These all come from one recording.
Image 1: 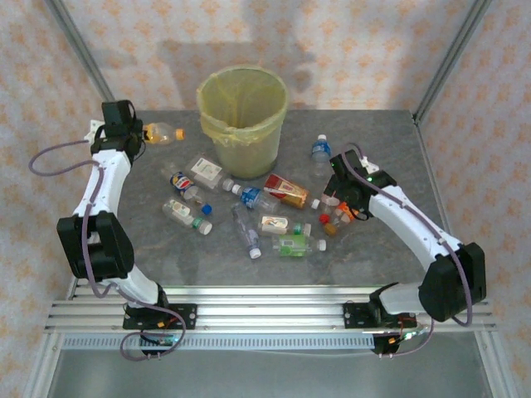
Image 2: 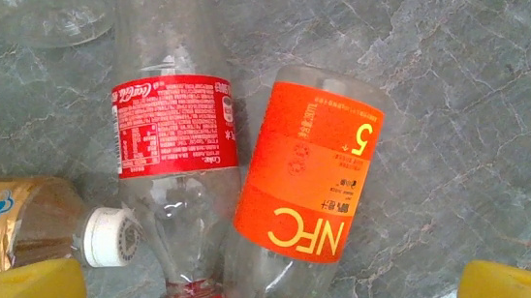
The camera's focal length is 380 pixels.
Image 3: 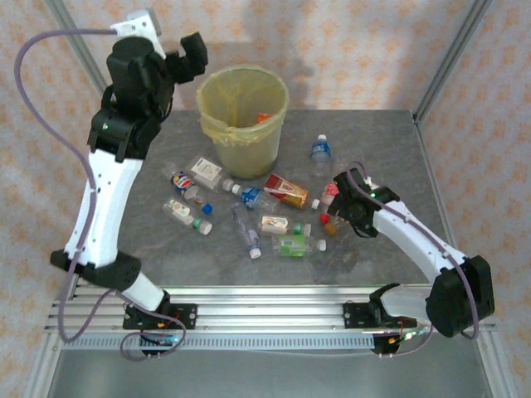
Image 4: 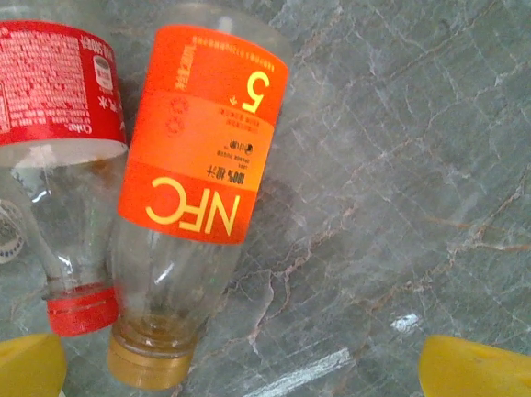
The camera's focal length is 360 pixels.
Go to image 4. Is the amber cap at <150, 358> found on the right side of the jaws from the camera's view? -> no
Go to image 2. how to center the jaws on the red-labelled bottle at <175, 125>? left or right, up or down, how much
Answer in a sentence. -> Correction is 2in to the left and 0in up.
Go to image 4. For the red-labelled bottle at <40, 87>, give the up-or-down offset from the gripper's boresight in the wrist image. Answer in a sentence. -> Offset is 2in up.
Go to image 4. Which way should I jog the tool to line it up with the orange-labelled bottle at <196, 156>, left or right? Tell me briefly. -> Looks like left.
